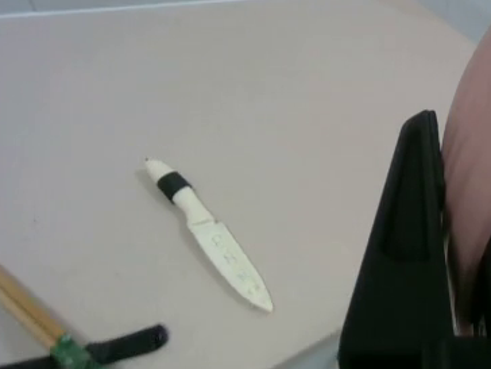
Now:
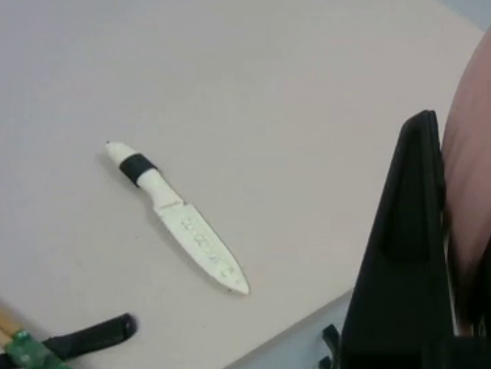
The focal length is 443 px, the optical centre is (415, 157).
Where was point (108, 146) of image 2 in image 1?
[147, 163]
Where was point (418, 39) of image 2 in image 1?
[438, 69]
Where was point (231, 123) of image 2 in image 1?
[260, 146]
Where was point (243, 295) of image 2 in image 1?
[267, 312]
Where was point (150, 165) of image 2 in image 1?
[185, 183]
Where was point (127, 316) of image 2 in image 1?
[159, 327]
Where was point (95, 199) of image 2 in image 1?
[133, 213]
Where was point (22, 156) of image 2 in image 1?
[69, 170]
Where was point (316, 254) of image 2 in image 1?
[336, 275]
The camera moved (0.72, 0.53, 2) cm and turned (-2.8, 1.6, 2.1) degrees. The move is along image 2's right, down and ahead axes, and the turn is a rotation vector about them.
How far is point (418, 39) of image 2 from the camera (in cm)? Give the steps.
In image 1: (438, 69)
Lens distortion: small
With the camera's turn undone = (438, 69) rotated by (2.8, -1.6, -2.1) degrees = (422, 46)
Parallax in y = 46 - 39 = 7 px, too small to triangulate
Depth by eye ≈ 69.2 cm
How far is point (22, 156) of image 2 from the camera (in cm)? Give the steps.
In image 1: (69, 170)
Lens distortion: too large to triangulate
Depth by eye ≈ 37.6 cm
